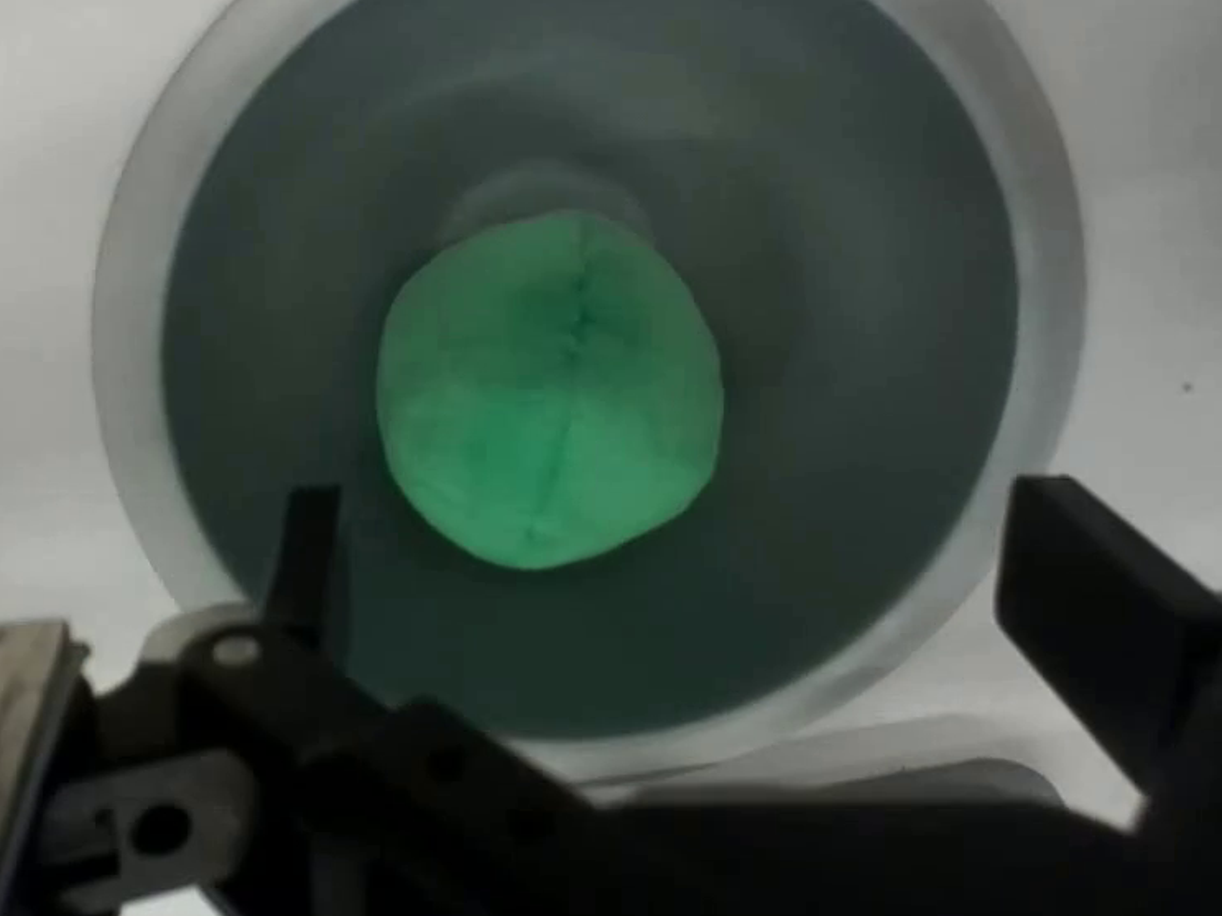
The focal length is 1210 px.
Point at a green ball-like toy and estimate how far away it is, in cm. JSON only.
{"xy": [548, 357], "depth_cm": 17.8}
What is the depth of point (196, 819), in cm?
11.4
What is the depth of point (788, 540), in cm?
21.3
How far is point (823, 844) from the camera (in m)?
0.093
